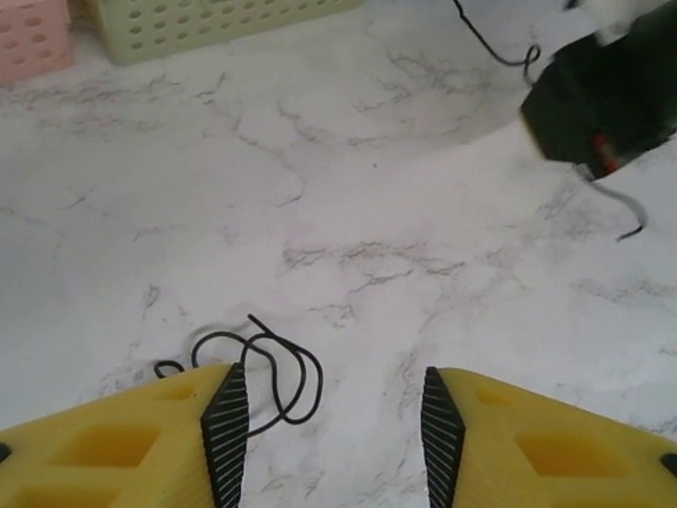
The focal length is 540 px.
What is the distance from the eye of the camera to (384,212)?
0.366 m

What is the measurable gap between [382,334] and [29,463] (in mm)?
287

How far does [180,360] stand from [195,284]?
44 mm

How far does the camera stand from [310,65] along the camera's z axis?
0.383m

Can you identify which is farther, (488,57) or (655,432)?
(488,57)

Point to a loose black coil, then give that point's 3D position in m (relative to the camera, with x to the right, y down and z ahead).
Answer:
[258, 360], at (-0.047, 0.062, 0.316)

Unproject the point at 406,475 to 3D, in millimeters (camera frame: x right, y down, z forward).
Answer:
(40, 129, 322)

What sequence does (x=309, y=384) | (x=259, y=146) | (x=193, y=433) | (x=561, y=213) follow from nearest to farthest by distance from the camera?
(x=193, y=433) → (x=309, y=384) → (x=259, y=146) → (x=561, y=213)

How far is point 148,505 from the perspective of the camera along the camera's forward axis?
59 millimetres

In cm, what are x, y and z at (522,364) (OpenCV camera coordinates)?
(12.2, 7.3, 36.4)

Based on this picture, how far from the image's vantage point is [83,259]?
11.96 inches

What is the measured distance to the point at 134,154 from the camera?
32.9cm

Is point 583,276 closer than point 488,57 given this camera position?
Yes

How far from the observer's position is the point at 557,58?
10.10 inches

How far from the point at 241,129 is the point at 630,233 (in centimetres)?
30.8

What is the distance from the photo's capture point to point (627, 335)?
39.4 cm

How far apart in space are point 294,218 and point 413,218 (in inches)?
3.28

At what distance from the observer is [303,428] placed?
0.313 m
